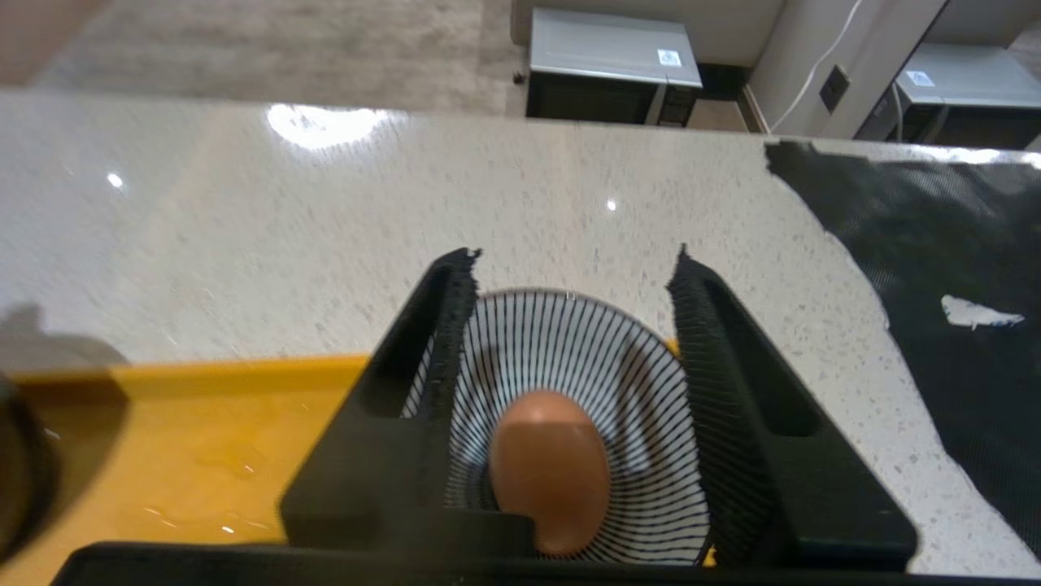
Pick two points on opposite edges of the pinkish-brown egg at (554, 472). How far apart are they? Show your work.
Actual size ≈ 3.7 cm
Edges: (493, 485), (607, 461)
Size in pixels = √((607 − 493)² + (485 − 461)²) = 116 px
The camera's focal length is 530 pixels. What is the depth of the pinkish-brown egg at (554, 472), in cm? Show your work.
Distance = focal length × actual size / size in pixels = 530 × 3.7 / 116 = 16.9 cm
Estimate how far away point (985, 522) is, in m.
0.216
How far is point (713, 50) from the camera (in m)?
1.627
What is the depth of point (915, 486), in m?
0.223
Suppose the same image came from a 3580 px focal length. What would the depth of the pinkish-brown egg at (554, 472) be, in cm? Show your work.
Distance = focal length × actual size / size in pixels = 3580 × 3.7 / 116 = 114.2 cm
